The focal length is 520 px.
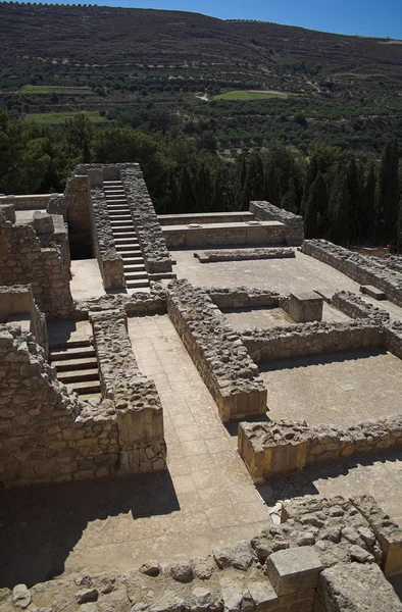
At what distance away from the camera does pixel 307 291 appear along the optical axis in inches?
563

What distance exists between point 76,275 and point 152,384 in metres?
8.25

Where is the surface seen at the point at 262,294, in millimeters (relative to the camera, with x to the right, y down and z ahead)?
(1653, -314, 13797)

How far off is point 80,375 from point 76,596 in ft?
15.9

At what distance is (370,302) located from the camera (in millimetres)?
14484

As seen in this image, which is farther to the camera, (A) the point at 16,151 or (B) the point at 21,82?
(B) the point at 21,82

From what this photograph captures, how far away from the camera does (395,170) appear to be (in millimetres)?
29625

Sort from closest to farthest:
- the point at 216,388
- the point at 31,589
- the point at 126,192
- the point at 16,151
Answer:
the point at 31,589, the point at 216,388, the point at 126,192, the point at 16,151

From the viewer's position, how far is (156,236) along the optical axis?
15.8 m

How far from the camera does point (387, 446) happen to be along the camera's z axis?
7.55 m

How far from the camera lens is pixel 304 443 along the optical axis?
684cm

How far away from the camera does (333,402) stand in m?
9.16

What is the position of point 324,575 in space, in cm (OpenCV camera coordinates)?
(108, 236, 450)

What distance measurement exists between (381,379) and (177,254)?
9950 millimetres

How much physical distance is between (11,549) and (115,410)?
1876 millimetres

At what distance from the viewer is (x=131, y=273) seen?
47.5 ft

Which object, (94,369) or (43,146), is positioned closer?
(94,369)

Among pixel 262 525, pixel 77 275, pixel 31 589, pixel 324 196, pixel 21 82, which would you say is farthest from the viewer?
pixel 21 82

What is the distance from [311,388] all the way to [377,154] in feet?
196

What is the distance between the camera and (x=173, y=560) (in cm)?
484

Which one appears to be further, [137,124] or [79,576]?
[137,124]

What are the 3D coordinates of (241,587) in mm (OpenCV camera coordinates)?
(354, 2472, 4531)

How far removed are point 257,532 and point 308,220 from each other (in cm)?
2627
